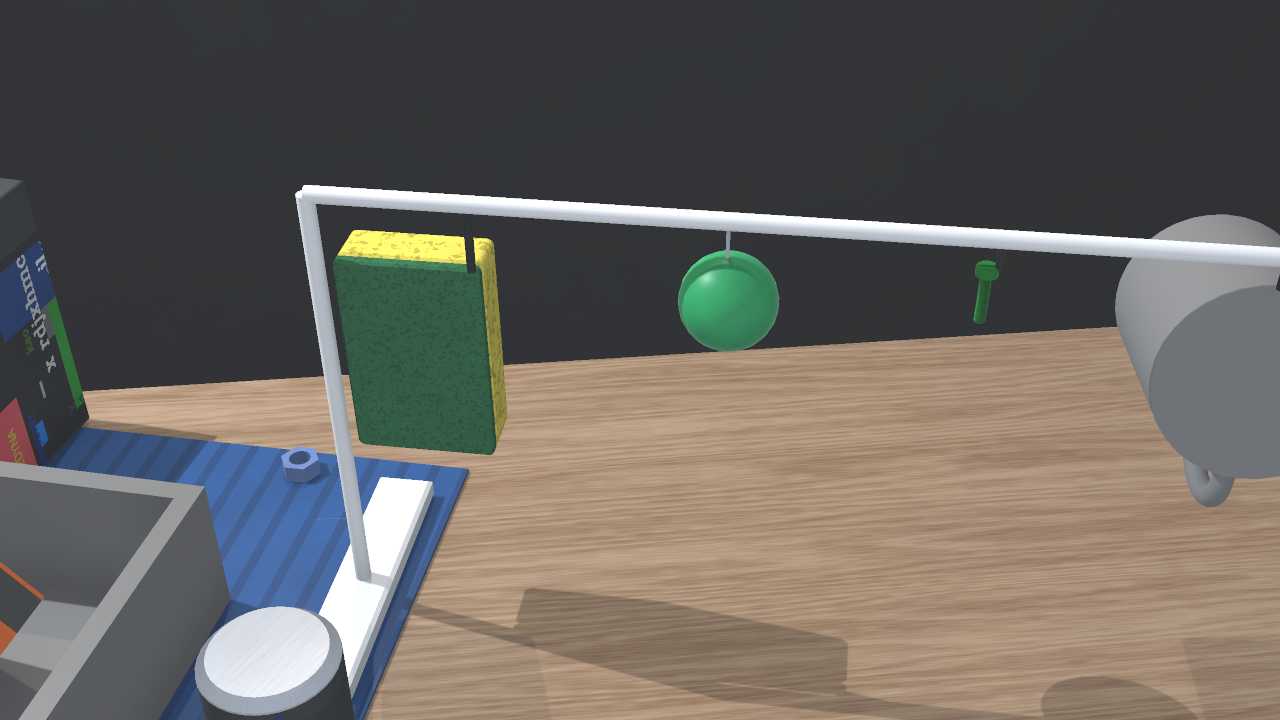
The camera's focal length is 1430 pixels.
Looking through the camera, the nut at [301, 464] is about 806 mm away.
The mug at [1209, 354] has a depth from the camera of 580 mm.
Looking at the bolt at [986, 277] and pixel [494, 172], what sits nearer the lens is the bolt at [986, 277].
Relative to the camera, pixel [871, 474] sits at a depth of 817 mm.
Of the pair pixel [390, 565] and pixel [93, 714], the one farther out is pixel [390, 565].
The distance from the camera to the ball at [728, 301] is 583 mm.
The range from the camera to pixel [774, 425] is 855 mm.
